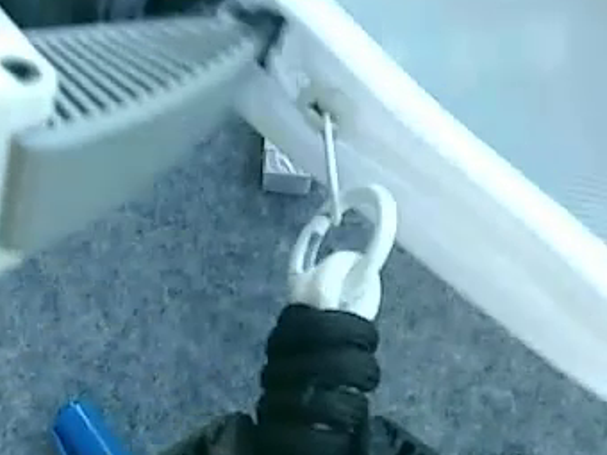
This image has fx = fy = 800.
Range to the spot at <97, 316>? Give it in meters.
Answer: 0.259
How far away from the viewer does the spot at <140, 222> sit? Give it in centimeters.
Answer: 27.4
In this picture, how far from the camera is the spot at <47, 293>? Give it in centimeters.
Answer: 26.1
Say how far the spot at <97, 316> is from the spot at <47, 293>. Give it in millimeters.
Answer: 18
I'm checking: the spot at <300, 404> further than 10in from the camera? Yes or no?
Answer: No
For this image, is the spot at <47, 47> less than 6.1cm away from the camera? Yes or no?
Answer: No
